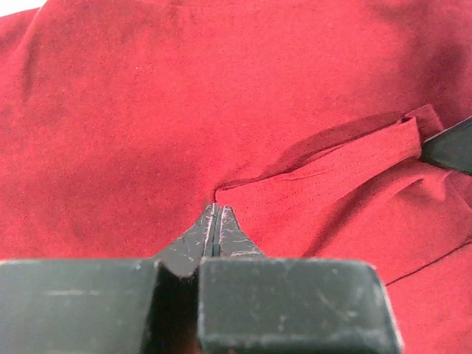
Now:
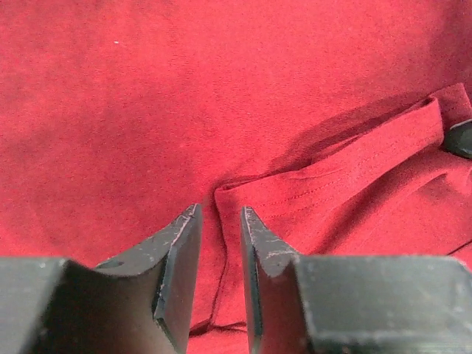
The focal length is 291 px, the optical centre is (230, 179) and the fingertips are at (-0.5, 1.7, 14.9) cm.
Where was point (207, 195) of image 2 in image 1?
[209, 195]
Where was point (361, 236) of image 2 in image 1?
[349, 234]
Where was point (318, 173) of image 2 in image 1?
[306, 174]
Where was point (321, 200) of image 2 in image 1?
[310, 198]
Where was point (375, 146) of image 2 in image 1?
[359, 154]
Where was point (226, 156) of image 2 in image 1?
[225, 162]
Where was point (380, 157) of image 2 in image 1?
[363, 164]
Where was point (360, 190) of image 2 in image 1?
[347, 192]
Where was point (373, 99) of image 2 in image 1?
[354, 114]
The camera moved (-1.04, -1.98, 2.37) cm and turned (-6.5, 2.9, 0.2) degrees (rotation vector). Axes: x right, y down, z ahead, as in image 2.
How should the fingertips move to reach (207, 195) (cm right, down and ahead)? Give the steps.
In image 1: (209, 195)
Lens distortion: small
With the camera's turn undone = (209, 195) rotated by (6.5, -2.9, -0.2) degrees = (194, 162)
Disparity in y = 162 - 195 = -33 px
Pixels from centre = 162 - 179 = -17 px
Depth = (focal length * move down - pixels from centre * move ahead) / disparity = (291 * (-1.98) - (-17) * 2.37) / (-33) = (-576.18 - (-40.29)) / (-33) = -535.89 / (-33) = 16.2 cm
Right of the camera = (x - centre x) * depth / focal length = (207 - 230) * 16.2 / 291 = -1.3 cm
Down from the camera = (y - centre y) * depth / focal length = (195 - 179) * 16.2 / 291 = 0.9 cm
From the fingertips = (right, down, depth) - fingertips = (-1.3, 0.9, 16.2) - (-0.5, 1.7, 14.9) = (-0.8, -0.8, 1.3) cm
Would closing now pinch that exact spot? maybe
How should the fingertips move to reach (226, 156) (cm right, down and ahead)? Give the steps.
In image 1: (225, 162)
Lens distortion: small
With the camera's turn undone = (225, 162) rotated by (6.5, -2.9, -0.2) degrees = (210, 128)
Disparity in y = 128 - 156 = -28 px
Pixels from centre = 128 - 179 = -51 px
Depth = (focal length * move down - pixels from centre * move ahead) / disparity = (291 * (-1.98) - (-51) * 2.37) / (-28) = (-576.18 - (-120.87)) / (-28) = -455.31 / (-28) = 16.3 cm
Right of the camera = (x - centre x) * depth / focal length = (226 - 230) * 16.3 / 291 = -0.2 cm
Down from the camera = (y - centre y) * depth / focal length = (156 - 179) * 16.3 / 291 = -1.3 cm
From the fingertips = (right, down, depth) - fingertips = (-0.2, -1.3, 16.3) - (-0.5, 1.7, 14.9) = (0.3, -3.0, 1.4) cm
Would closing now pinch that exact spot? no
